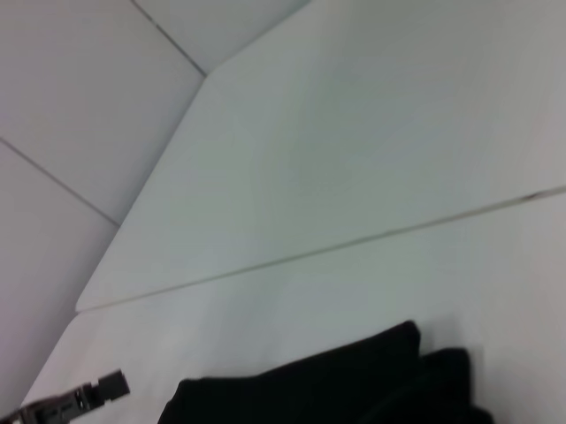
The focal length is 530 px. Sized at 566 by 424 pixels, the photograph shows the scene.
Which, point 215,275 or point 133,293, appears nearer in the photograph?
point 215,275

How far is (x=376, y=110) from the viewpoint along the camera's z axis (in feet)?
1.918

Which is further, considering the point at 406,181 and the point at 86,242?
the point at 86,242

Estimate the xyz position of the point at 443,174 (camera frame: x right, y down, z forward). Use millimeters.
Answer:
(129, -33, 446)

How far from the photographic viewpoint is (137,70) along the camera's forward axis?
3.397 feet

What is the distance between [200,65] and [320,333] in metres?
0.846

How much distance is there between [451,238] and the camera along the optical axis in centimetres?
39.5

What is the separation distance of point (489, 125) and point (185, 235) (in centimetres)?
42.4

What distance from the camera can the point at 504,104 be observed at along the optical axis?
1.471ft

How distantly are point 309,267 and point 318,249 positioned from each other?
1.9 centimetres

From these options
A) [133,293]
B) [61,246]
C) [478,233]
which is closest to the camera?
[478,233]

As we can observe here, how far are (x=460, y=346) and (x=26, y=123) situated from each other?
2.584ft

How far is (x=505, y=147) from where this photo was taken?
1.365ft

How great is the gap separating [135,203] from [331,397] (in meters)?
0.673

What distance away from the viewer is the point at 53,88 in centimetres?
91.1

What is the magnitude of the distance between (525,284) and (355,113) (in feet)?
1.085

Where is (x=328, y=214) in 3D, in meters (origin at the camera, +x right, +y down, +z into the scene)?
(0.040, 0.000, 0.523)

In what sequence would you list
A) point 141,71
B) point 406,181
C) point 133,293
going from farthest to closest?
1. point 141,71
2. point 133,293
3. point 406,181

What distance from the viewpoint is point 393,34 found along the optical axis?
2.212ft

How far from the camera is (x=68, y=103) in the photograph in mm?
927

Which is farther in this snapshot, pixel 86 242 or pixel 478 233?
pixel 86 242

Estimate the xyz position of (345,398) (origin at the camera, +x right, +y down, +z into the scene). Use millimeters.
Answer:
(38, 123, 358)

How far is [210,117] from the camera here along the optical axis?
970 millimetres
